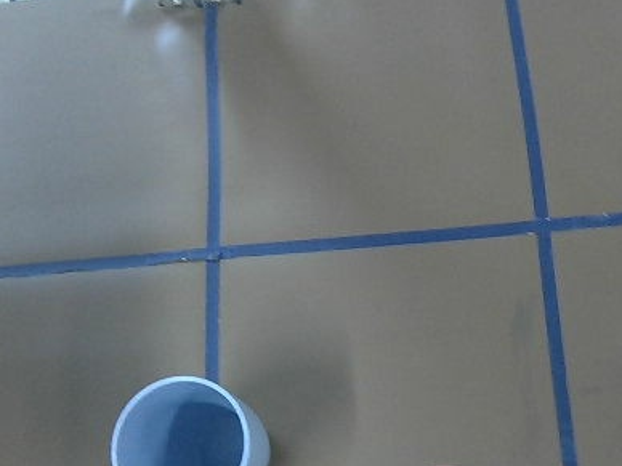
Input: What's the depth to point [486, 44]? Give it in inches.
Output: Depth: 22.7 inches.
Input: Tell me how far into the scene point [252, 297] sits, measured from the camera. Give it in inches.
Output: It's about 21.6 inches away.
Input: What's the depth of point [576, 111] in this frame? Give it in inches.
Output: It's about 21.5 inches away.
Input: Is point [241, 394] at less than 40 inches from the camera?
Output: Yep
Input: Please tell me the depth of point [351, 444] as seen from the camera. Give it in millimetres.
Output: Point [351, 444] sits about 500 millimetres away.
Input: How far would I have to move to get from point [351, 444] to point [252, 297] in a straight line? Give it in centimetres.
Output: 12.9 centimetres
